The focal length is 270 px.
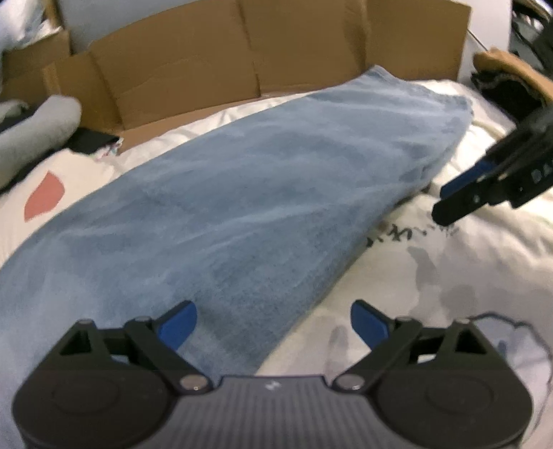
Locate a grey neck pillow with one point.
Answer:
(27,135)

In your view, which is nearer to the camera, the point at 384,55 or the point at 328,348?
the point at 328,348

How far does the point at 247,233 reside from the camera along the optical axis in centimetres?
18.9

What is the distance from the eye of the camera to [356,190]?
21.2cm

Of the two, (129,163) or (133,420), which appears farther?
(129,163)

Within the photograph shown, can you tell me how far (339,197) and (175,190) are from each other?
14.4 cm

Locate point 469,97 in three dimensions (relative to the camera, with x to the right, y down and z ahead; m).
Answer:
(0.338, -0.227, 0.336)

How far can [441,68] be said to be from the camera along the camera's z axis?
0.359 m

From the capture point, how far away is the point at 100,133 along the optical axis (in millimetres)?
364

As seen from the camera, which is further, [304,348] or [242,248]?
[242,248]

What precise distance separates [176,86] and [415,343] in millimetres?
493

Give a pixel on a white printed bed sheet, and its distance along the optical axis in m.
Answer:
(455, 275), 0.151 m

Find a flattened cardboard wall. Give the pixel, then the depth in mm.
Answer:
[275,49], 377 mm

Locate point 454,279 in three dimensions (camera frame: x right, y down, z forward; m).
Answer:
(0.121, 0.037, 0.150)

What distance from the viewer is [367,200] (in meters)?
0.197

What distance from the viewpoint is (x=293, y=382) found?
0.185ft

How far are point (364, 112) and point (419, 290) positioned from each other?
0.254m

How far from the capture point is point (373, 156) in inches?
9.69

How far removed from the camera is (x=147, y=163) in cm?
26.4

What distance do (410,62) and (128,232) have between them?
1.627 feet
